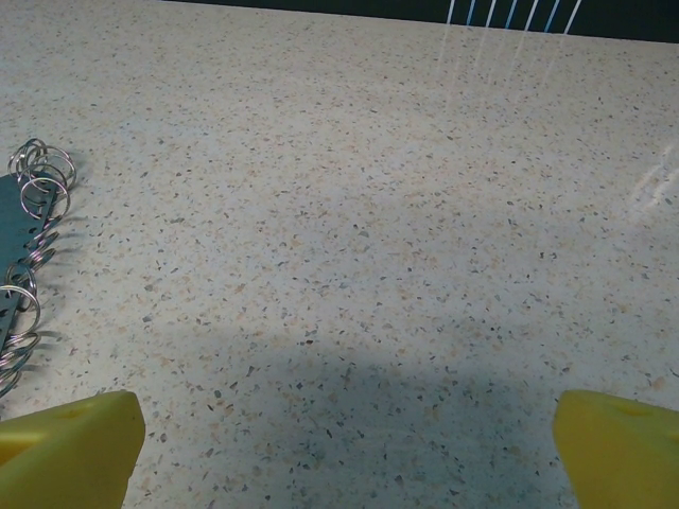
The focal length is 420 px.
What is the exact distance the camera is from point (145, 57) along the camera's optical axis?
0.335 meters

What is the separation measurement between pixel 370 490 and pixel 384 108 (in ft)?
0.806

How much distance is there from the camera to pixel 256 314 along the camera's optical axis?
7.53 inches

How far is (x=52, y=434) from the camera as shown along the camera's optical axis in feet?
0.234

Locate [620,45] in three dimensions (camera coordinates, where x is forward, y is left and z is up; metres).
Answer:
(0.380, -0.258, 0.198)

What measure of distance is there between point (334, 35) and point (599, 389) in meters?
0.343

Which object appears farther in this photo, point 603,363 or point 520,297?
point 520,297

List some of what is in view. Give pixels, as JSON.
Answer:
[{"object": "silvery chain rings", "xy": [30, 212]}]

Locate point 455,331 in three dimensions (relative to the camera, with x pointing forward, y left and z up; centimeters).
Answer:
(18.9, -5.2, -3.3)

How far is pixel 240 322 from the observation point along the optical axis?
0.188 m

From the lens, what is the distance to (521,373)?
177 millimetres

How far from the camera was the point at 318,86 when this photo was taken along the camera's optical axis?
31.6 cm

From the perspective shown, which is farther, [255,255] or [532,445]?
[255,255]

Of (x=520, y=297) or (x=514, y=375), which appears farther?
(x=520, y=297)

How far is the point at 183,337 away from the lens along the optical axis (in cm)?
18.3

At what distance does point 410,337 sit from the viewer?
7.34 inches

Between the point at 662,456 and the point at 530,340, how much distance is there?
12.9cm

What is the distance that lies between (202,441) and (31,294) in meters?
0.109
